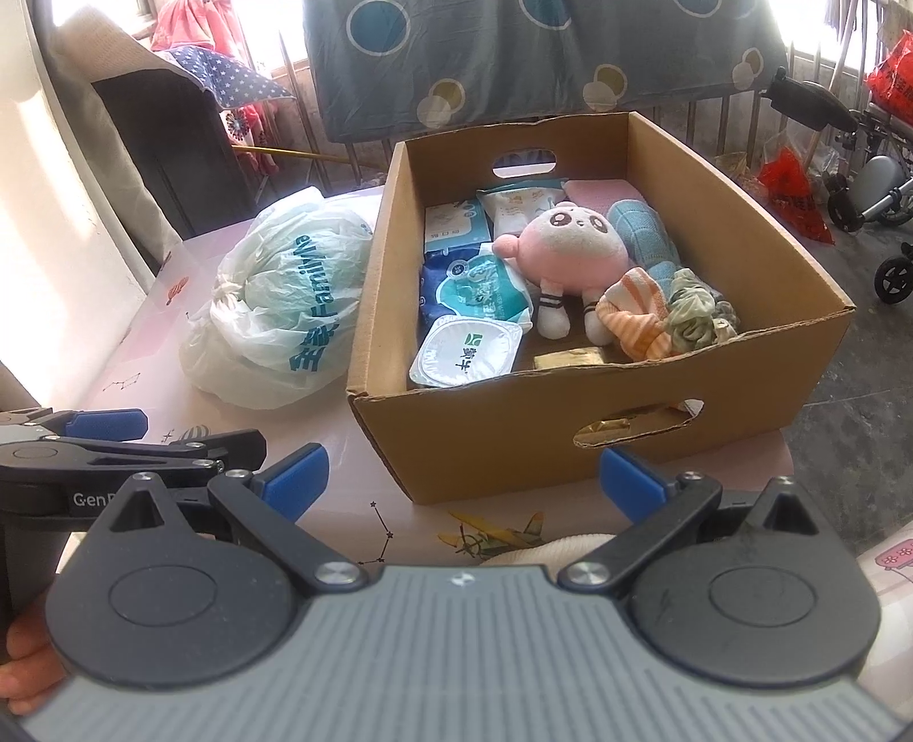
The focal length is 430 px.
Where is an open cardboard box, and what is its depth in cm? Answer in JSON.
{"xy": [513, 422], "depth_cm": 20.4}
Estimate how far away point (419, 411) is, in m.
0.191
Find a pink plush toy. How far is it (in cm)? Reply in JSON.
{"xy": [571, 250], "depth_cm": 32.3}
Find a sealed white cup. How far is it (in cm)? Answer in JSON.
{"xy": [465, 351], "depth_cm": 27.3}
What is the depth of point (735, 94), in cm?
109.1
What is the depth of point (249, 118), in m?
1.152
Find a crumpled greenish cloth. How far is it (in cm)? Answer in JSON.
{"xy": [694, 314], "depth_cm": 25.6}
